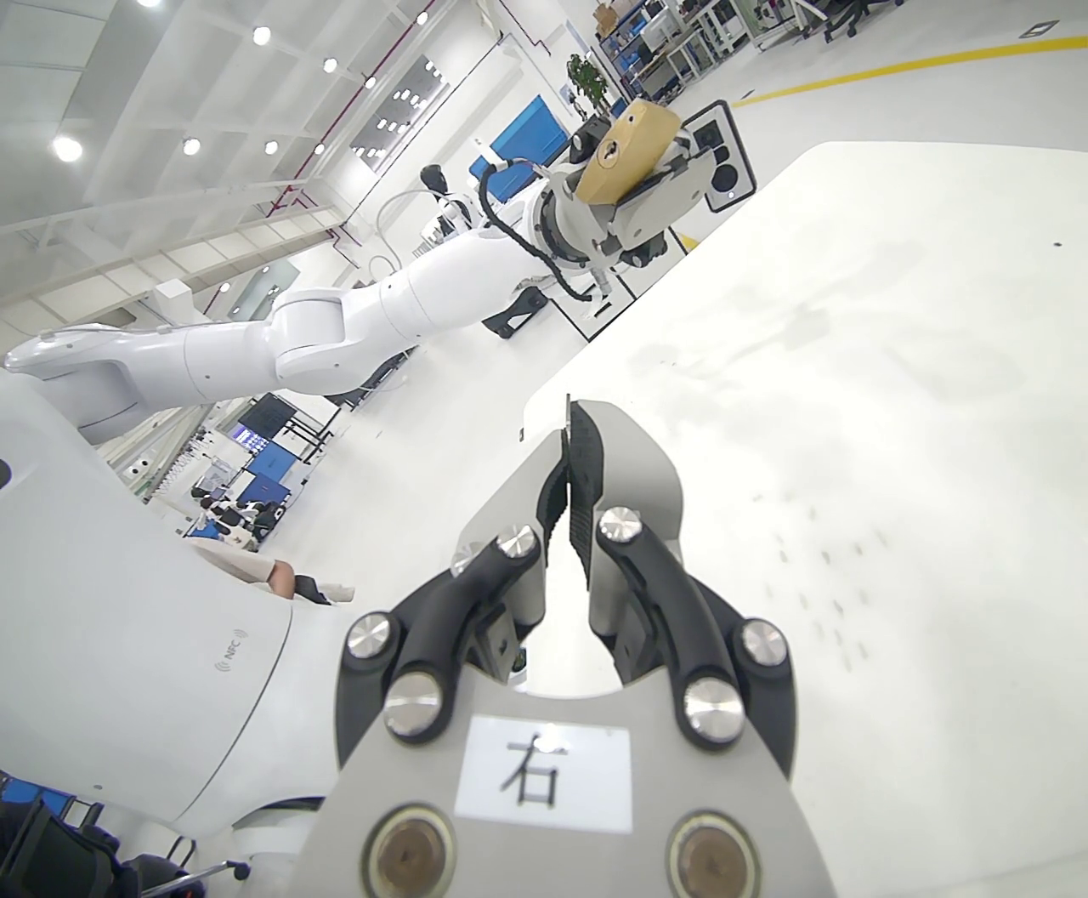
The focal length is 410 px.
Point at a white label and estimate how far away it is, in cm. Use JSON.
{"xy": [523, 771], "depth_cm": 5.2}
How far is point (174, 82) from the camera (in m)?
2.998
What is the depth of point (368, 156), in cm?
513.2
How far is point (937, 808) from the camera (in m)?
0.138
